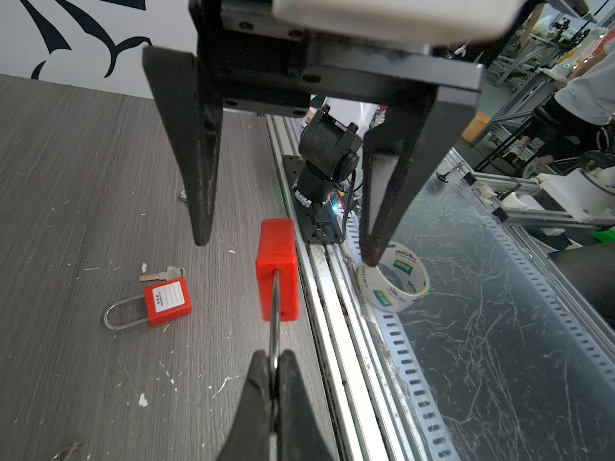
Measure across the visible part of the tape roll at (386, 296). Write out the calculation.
Actual span ≈ 10.0 cm
Edge pixels: (367, 299), (420, 260)
Span in pixels = √((420 - 367)² + (299 - 260)²) = 66 px
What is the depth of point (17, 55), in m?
0.511
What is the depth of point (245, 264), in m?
0.366
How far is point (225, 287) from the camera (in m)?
0.338
